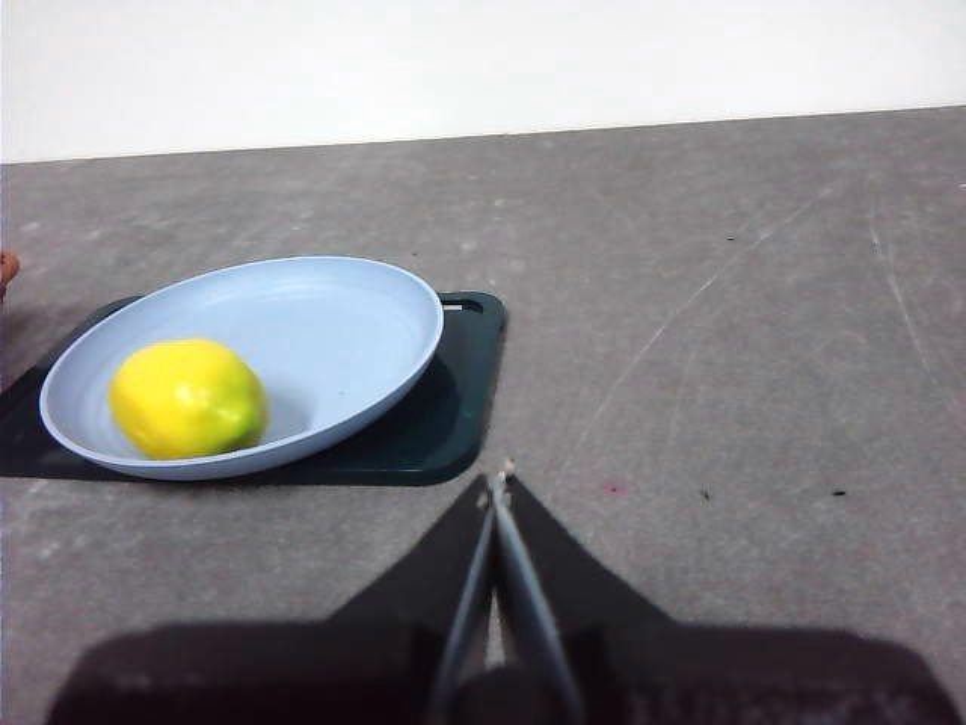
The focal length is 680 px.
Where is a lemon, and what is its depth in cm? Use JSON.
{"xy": [186, 399], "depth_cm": 27.3}
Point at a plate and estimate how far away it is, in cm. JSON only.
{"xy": [337, 333], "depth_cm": 39.1}
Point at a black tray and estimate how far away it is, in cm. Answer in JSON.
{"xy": [427, 438], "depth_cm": 31.5}
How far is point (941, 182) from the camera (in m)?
0.517
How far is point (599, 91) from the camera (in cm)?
69.1
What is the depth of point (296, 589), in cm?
26.0
